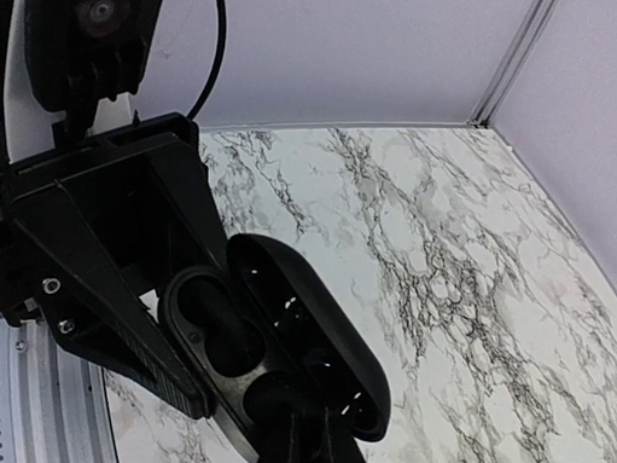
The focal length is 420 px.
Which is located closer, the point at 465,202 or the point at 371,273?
the point at 371,273

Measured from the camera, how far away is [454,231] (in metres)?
0.534

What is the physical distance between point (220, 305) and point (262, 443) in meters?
0.037

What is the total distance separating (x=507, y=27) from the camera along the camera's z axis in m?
0.647

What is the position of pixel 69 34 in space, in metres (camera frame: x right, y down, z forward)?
(-0.061, -0.050, 0.086)

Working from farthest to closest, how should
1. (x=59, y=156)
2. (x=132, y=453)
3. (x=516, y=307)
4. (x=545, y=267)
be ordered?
(x=545, y=267)
(x=516, y=307)
(x=132, y=453)
(x=59, y=156)

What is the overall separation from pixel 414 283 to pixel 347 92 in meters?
0.351

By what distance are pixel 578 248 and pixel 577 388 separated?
26.4 cm

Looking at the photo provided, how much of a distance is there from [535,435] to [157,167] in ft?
1.465

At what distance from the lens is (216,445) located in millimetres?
305

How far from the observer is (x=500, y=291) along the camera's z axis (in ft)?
1.588

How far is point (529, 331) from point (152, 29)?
507mm

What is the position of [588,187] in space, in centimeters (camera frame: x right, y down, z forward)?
(48.3, -7.1, 60.4)

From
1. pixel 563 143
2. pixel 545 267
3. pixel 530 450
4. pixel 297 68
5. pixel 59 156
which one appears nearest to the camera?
pixel 59 156

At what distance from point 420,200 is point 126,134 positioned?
465mm

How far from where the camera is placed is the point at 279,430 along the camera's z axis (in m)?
0.082

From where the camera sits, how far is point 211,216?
13.2cm

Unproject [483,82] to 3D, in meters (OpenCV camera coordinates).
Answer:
(0.349, -0.293, 0.743)

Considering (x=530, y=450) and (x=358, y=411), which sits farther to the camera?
(x=530, y=450)

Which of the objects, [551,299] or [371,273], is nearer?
[371,273]

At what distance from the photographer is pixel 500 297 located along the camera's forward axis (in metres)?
0.479

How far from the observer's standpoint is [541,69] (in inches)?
25.71

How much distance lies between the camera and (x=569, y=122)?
0.621 m
